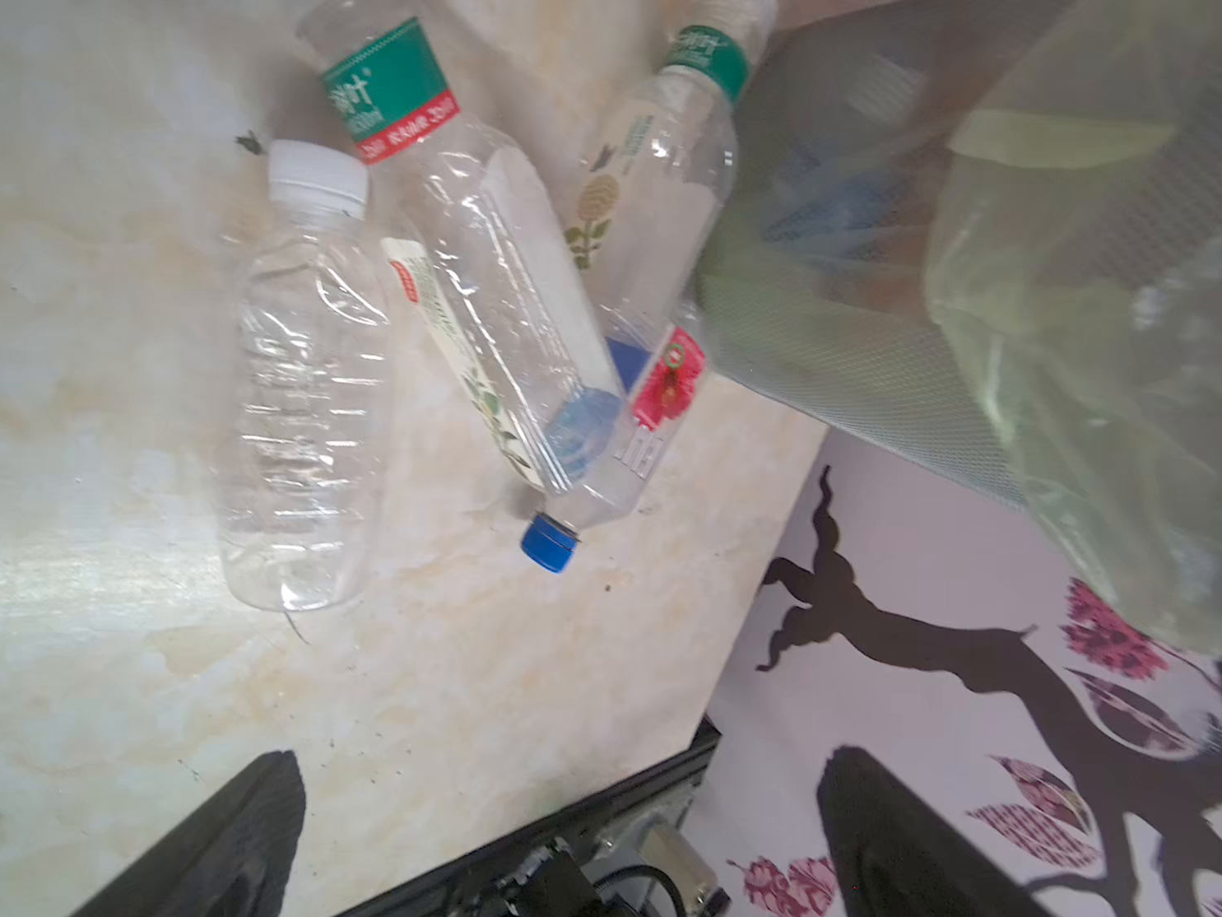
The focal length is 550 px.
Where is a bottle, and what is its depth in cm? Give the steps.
Pixel: (304, 471)
Edge pixels: (290, 610), (338, 151)
Apparent size = sqrt((338 - 290)^2 + (610 - 151)^2) = 462 px
True size: about 19.0 cm
Distance = focal length * true size / apparent size = 550 * 19.0 / 462 = 22.6 cm
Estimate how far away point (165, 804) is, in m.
0.265
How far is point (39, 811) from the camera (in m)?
0.229
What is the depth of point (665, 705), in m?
0.587
